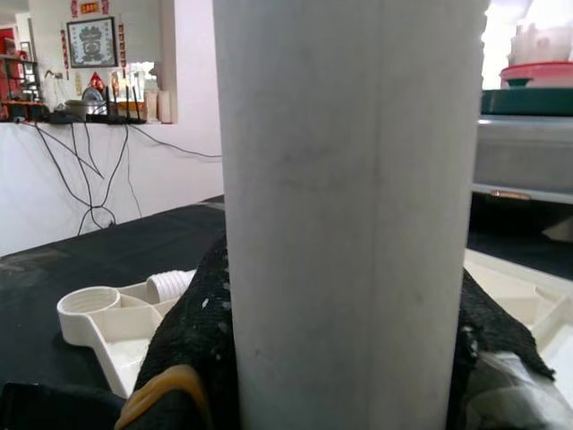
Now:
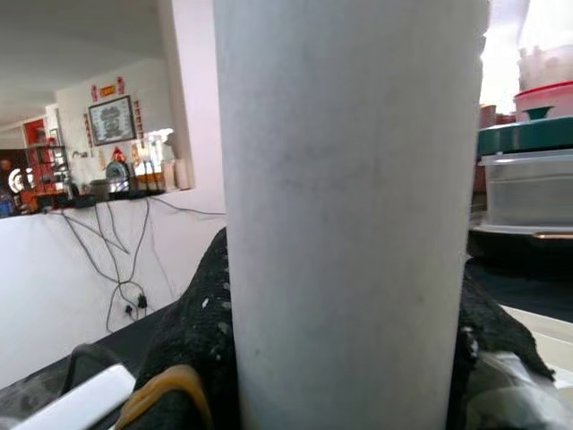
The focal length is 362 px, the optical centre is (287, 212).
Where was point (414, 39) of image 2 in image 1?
out of view
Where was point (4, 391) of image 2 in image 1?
out of view
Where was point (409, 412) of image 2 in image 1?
on the gripper
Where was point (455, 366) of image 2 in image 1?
on the gripper
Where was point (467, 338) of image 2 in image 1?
on the gripper
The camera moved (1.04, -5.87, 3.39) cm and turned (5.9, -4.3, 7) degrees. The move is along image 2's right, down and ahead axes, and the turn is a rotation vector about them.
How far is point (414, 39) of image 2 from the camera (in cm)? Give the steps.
Match in image 1: out of view, so can't triangulate
Estimated depth ≈ 5.0 cm
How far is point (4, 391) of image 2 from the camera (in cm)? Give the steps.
Match in image 1: out of view, so can't triangulate
Estimated depth ≈ 45.7 cm
